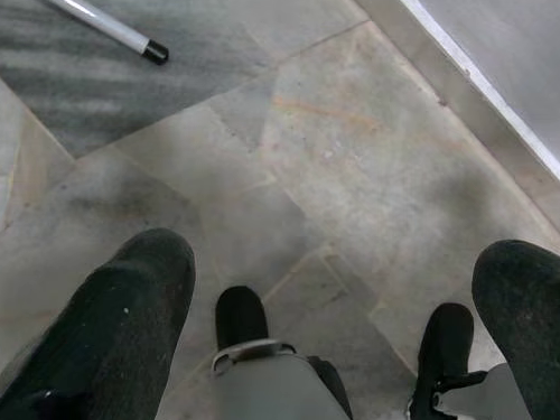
what is distance of pixel (477,390) to the camera
A. 28cm B. 52cm
B

camera to pixel (460,185) longer than camera to pixel (525,93)?
A. Yes B. No
A

From the camera's point of view, is pixel (78,96) more than 100cm away?
A. No B. Yes
A

What's the z-distance of pixel (139,292) from the camera?
A. 2cm B. 13cm C. 7cm D. 4cm
C

Say the depth of pixel (176,156).
A. 68cm B. 18cm C. 35cm D. 132cm
A

